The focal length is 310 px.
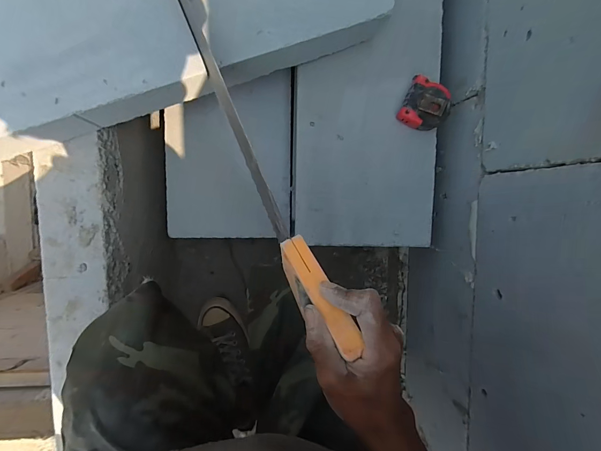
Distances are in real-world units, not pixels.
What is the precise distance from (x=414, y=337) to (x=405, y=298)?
7.7 centimetres

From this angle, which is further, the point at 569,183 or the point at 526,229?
the point at 526,229

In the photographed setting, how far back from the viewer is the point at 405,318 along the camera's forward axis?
62.6 centimetres

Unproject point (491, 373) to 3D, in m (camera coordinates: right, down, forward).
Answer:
(0.238, 0.185, 0.384)

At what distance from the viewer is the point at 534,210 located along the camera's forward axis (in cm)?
31.9

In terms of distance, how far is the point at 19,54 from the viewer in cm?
28.0

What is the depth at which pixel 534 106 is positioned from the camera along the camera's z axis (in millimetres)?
318

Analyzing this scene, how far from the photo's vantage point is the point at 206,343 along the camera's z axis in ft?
1.19

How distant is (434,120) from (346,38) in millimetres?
161

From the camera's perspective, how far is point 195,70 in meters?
0.32

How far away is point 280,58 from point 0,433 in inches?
34.93

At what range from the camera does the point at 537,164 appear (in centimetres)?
31.5

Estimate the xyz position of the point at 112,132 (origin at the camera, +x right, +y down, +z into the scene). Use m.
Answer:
(-0.237, -0.117, 0.387)

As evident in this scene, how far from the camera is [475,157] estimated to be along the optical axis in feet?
1.35

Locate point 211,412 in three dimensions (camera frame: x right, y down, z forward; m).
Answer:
(-0.101, 0.212, 0.349)

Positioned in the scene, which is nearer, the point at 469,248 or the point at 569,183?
the point at 569,183

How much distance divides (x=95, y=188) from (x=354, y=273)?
19.57 inches

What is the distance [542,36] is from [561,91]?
6.8 centimetres

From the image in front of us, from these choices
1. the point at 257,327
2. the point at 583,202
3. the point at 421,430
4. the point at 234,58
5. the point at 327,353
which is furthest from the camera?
the point at 421,430

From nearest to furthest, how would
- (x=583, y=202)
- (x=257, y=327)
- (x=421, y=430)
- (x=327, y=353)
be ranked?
(x=327, y=353) < (x=583, y=202) < (x=257, y=327) < (x=421, y=430)

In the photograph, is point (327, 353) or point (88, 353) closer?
point (327, 353)

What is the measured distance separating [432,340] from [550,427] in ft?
0.72

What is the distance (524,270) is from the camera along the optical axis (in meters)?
0.33
